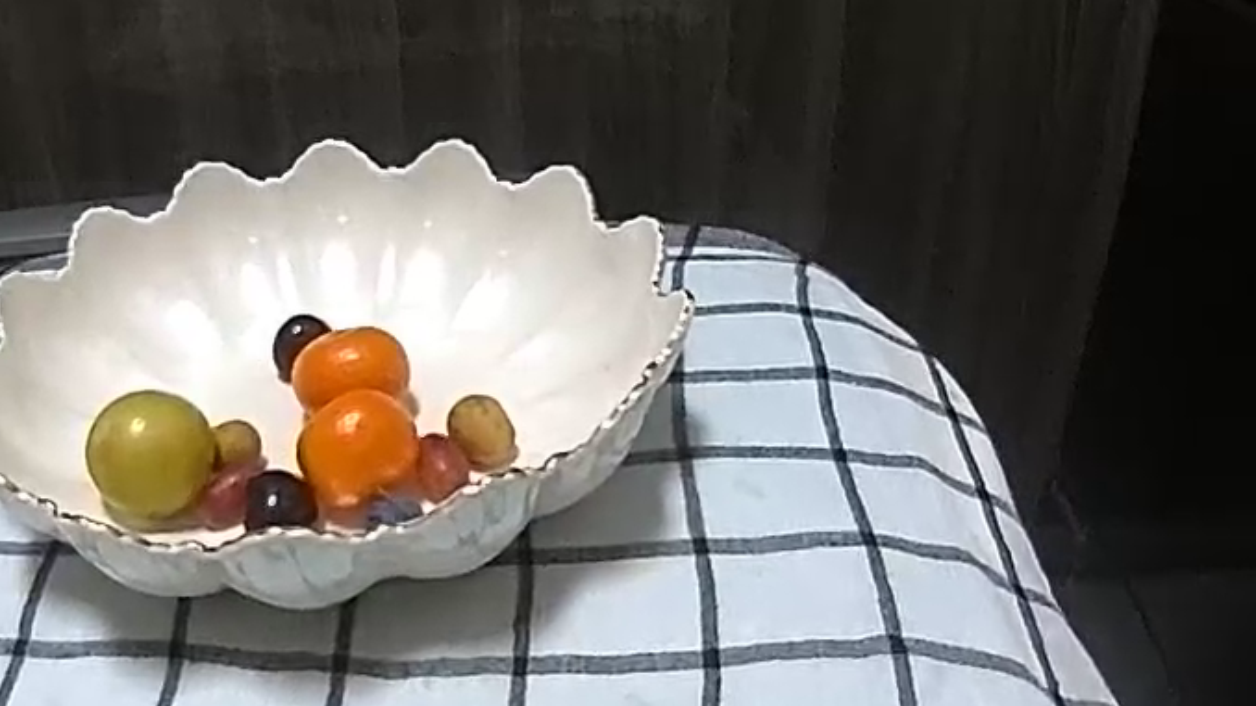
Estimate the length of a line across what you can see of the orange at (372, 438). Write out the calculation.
Actual span ≈ 4.3 cm
Opposite edges: (305, 477), (410, 418)
Span in the image = sqrt((410 - 305)^2 + (477 - 418)^2) = 120 px
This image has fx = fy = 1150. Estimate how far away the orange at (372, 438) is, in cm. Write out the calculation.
Distance from the camera = focal length * actual span / span in the image = 1150 * 4.3 / 120 = 41.2 cm
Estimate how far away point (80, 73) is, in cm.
71.8
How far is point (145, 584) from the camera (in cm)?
36.2
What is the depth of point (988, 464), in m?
0.445
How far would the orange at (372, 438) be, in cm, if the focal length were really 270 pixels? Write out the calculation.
Distance from the camera = focal length * actual span / span in the image = 270 * 4.3 / 120 = 9.7 cm
